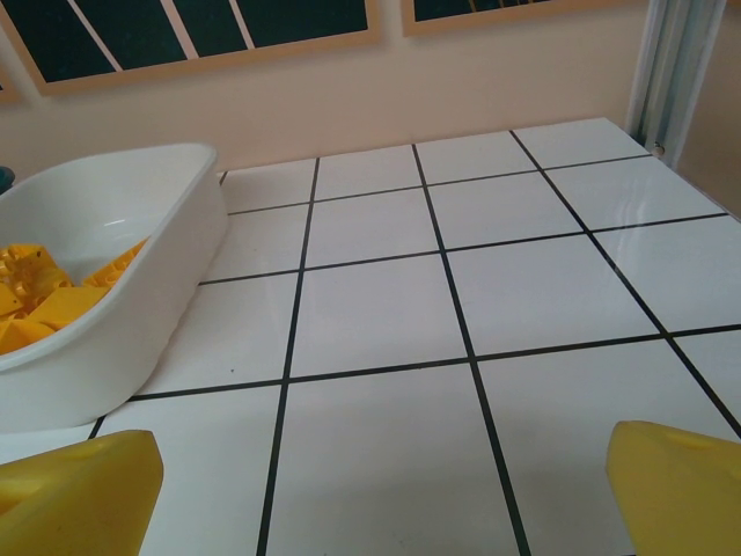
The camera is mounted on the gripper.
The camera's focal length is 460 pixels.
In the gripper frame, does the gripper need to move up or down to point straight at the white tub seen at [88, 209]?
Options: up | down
down
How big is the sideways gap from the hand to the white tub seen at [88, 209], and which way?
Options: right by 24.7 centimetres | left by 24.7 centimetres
left by 24.7 centimetres
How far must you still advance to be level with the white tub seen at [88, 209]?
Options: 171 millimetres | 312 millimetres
312 millimetres
